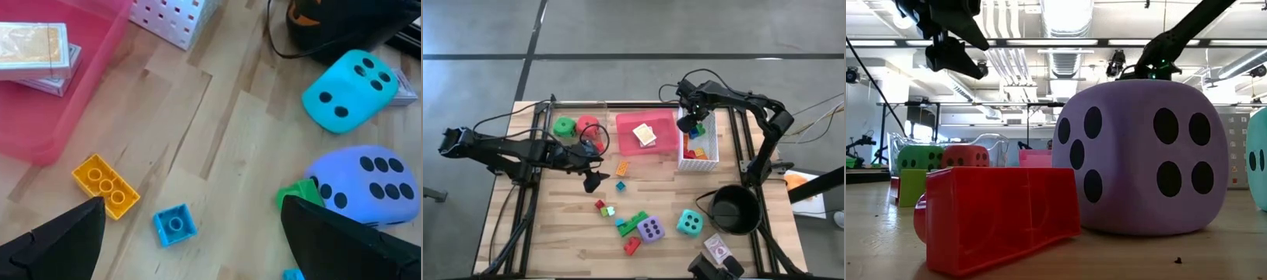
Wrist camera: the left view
1. left or right to line up w/ the yellow rectangular brick at pixel (106, 185)?
(A) left (B) right
A
2. How far to the side of the end effector does the soft teal die at pixel (347, 77) lie?
(A) left by 208mm (B) right by 208mm
B
3. Work out how the tool tip must move in its own frame to touch the small blue square plastic brick at pixel (175, 226).
(A) left by 6mm, up by 103mm, forward by 143mm (B) left by 6mm, down by 103mm, forward by 143mm
B
4. How far should you strafe to line up with the soft purple die at pixel (365, 183)?
(A) right by 181mm (B) left by 181mm
A
5. Along the approach vector, what's the offset from the TCP to the soft purple die at pixel (365, 183)?
(A) 83mm (B) 151mm (C) 46mm (D) 275mm
B
6. Quick one: depth of the soft teal die at pixel (347, 77)?
(A) 574mm (B) 342mm (C) 204mm (D) 121mm
B
